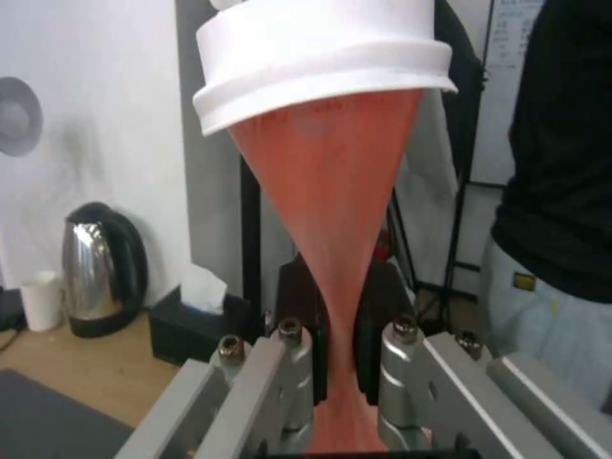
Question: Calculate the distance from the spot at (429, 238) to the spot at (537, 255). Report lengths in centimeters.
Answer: Looks like 237.7 centimeters.

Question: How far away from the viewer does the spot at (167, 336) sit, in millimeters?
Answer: The depth is 691 millimeters.

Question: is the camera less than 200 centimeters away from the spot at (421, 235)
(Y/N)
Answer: N

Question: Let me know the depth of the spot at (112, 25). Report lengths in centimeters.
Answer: I'd say 69.3 centimeters.

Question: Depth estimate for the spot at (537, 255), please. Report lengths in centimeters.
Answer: Depth: 76.9 centimeters.

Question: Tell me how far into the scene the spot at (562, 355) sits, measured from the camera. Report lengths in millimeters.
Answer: Roughly 779 millimeters from the viewpoint.

